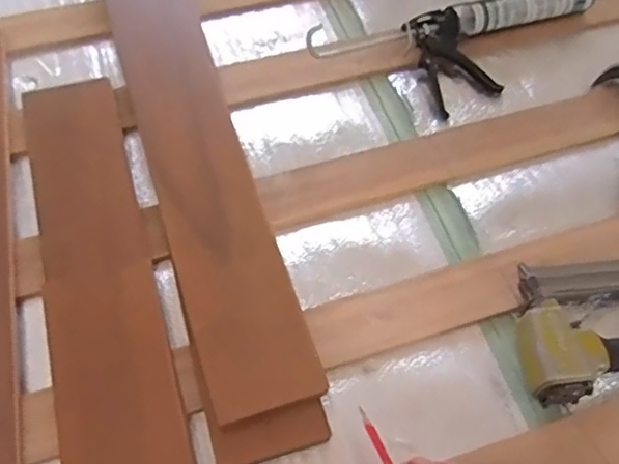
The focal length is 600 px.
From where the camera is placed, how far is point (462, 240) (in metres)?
0.815

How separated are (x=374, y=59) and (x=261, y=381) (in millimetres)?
568

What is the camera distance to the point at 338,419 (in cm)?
67.4

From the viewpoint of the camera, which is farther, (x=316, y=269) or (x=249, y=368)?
(x=316, y=269)

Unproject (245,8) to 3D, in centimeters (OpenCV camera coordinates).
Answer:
(-11.4, -39.5, 108.6)

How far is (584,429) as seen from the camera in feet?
2.228

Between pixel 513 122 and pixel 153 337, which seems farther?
pixel 513 122

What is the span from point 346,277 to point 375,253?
0.173 feet

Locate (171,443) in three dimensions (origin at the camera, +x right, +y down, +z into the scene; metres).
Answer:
(-0.147, 0.226, 0.632)

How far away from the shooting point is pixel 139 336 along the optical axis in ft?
2.306

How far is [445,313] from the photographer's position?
75.2 cm

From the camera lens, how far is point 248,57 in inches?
38.98

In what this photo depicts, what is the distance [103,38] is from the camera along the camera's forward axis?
1.014 metres

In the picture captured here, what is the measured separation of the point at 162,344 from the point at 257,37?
1.838 feet

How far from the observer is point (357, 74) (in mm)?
973

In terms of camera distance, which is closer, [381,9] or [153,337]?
[153,337]

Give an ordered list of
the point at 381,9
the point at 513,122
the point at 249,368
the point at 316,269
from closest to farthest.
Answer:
the point at 249,368 → the point at 316,269 → the point at 513,122 → the point at 381,9

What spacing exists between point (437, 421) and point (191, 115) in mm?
529

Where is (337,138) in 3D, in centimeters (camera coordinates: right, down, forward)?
(4.1, -13.8, 89.7)

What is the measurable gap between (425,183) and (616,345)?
32.6 centimetres

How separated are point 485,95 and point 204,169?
468mm

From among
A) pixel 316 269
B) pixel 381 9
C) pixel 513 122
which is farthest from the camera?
pixel 381 9

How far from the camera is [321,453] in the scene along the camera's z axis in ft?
2.156
